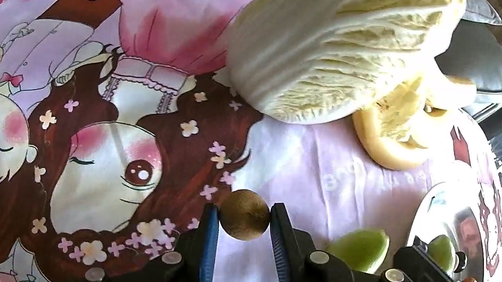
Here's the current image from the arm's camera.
What's the as-the-crow-flies distance from the small round brown fruit seen at (243, 209) to the soft printed cloth seen at (82, 121)? Report lengths in meters. Digits only.

0.132

Let's figure out how wide the small round brown fruit seen at (243, 209) is. Report lengths in meters. Digits only.

0.025

